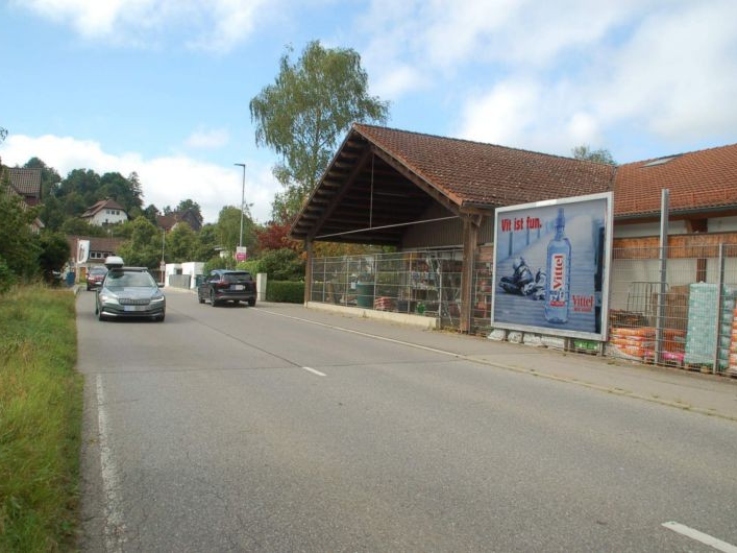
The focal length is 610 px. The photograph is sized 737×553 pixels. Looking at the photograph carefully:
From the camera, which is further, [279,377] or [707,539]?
[279,377]

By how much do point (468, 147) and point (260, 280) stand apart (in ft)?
58.3

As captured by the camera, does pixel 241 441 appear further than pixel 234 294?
No

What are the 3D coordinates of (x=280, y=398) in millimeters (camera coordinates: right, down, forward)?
(-1112, 1543, 7773)

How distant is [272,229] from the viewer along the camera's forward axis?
134ft

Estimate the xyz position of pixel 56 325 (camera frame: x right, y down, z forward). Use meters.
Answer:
(-7.14, 1.11, 14.07)

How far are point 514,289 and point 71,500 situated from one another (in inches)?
493

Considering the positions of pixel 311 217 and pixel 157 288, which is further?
pixel 311 217

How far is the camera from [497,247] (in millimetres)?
15984

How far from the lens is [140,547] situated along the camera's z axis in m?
3.65

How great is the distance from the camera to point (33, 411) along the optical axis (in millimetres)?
5552

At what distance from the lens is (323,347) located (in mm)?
13244

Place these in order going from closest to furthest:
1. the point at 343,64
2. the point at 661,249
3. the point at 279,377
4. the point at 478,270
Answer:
the point at 279,377, the point at 661,249, the point at 478,270, the point at 343,64

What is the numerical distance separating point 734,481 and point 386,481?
2863 millimetres

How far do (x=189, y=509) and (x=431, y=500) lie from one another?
1.68 metres

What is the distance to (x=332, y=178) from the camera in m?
24.8

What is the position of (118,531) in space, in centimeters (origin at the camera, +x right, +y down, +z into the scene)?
(-158, 161, 387)

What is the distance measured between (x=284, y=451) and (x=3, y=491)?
2.26 meters

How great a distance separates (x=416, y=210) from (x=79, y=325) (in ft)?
50.1

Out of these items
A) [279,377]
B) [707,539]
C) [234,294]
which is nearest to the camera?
[707,539]

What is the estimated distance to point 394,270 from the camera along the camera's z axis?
22101mm

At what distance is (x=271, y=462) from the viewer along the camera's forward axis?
5180mm

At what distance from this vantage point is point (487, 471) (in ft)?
16.5
